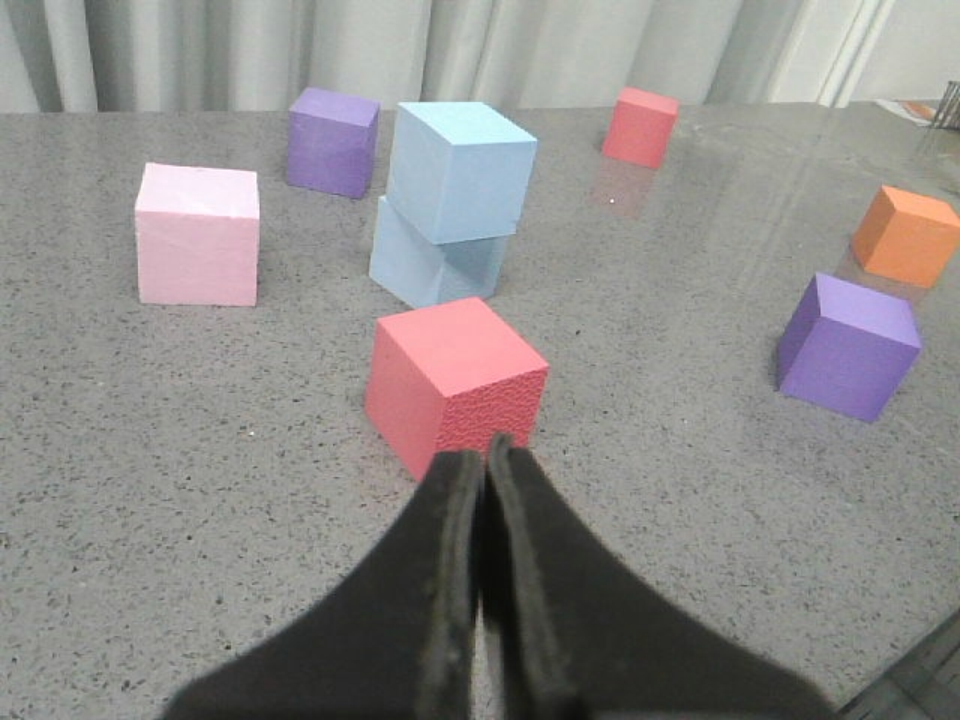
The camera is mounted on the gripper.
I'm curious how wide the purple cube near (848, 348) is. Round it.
Approximately 8 cm.
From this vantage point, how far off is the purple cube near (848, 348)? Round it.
Approximately 44 cm.
